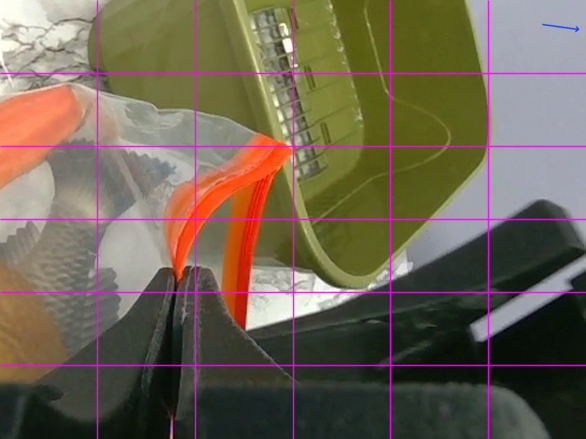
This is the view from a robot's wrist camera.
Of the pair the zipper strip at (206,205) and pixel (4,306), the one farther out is pixel (4,306).
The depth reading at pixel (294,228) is fourteen inches.
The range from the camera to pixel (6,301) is eight inches.
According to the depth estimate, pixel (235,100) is fourteen inches from the camera.
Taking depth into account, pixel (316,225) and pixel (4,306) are fifteen inches apart.
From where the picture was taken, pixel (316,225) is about twenty-three inches away.
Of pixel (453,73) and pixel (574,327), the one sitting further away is pixel (453,73).
